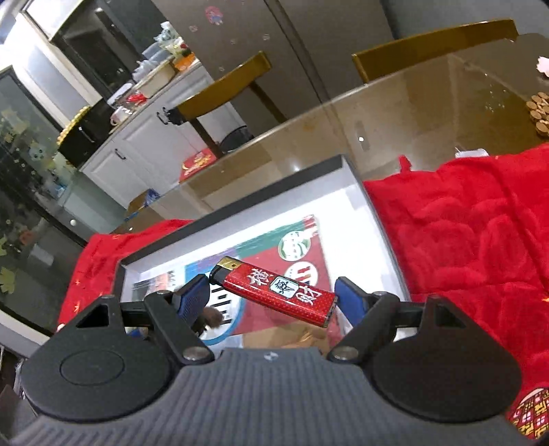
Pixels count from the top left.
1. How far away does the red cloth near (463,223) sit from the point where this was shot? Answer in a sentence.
From where the picture was taken, the red cloth near (463,223) is about 6.2 inches away.
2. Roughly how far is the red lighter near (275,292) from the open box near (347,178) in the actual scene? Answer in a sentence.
The red lighter near (275,292) and the open box near (347,178) are 5.4 inches apart.
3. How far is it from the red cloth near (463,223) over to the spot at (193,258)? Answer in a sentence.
distance from the red cloth near (463,223) to the spot at (193,258) is roughly 10.8 inches
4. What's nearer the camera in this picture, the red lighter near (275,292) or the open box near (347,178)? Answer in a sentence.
Between the red lighter near (275,292) and the open box near (347,178), the lens is nearest to the red lighter.
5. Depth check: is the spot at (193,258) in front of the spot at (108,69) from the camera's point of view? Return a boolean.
True
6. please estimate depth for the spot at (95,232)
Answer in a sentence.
Measured from the camera, the spot at (95,232) is 70.9 inches away.
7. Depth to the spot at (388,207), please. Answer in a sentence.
From where the picture was taken, the spot at (388,207) is about 8.1 inches away.
